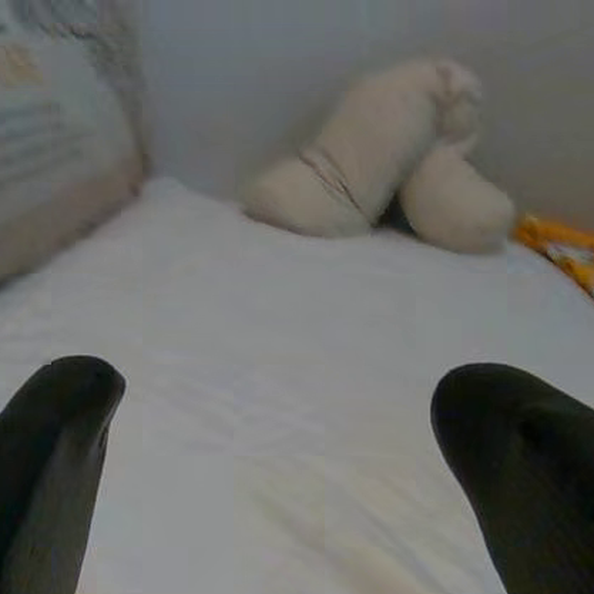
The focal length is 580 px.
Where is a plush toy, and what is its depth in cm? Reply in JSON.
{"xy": [399, 136], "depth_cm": 95.1}
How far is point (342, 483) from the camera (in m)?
0.423
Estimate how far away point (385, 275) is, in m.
0.829
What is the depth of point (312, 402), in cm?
51.8
